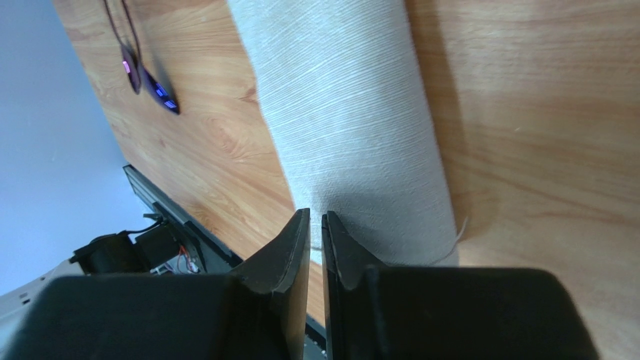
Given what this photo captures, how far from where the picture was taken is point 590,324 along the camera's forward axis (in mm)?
109

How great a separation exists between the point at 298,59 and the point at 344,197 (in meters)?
0.059

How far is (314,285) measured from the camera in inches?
10.26

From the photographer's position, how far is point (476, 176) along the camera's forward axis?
11.7 cm

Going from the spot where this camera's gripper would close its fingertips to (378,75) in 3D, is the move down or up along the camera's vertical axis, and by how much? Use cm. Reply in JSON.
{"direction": "up", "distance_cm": 5.2}

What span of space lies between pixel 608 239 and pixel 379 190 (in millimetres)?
70

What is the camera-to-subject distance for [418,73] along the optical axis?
112mm

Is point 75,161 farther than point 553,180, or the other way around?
point 75,161

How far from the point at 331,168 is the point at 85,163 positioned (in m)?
0.777

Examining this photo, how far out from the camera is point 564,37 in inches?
3.25

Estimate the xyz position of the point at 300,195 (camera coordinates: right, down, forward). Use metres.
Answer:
(-0.008, 0.008, 0.161)

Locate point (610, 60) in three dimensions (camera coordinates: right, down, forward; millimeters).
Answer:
(72, -29, 78)

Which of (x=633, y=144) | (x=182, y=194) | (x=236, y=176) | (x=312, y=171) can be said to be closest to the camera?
(x=633, y=144)

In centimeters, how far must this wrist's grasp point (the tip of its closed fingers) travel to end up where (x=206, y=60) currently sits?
15.4

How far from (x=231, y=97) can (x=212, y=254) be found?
0.303 meters

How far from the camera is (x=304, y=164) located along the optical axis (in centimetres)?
14.9

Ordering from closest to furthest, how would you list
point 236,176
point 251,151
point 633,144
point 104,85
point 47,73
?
point 633,144 < point 251,151 < point 236,176 < point 104,85 < point 47,73

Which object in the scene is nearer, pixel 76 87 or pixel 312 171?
pixel 312 171

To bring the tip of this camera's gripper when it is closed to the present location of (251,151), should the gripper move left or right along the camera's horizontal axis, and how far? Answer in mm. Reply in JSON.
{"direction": "left", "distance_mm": 47}

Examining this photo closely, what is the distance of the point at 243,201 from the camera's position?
0.978 feet

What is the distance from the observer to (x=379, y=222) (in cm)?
12.8

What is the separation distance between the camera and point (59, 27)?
0.602 meters

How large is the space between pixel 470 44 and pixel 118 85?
1.653ft

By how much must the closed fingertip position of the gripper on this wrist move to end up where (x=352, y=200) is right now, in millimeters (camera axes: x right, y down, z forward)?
(16, -8, -16)

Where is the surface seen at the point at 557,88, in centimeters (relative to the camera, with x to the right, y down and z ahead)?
(6.7, -2.5, 8.8)

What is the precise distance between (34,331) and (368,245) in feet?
0.380

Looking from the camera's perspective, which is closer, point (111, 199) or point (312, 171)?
point (312, 171)
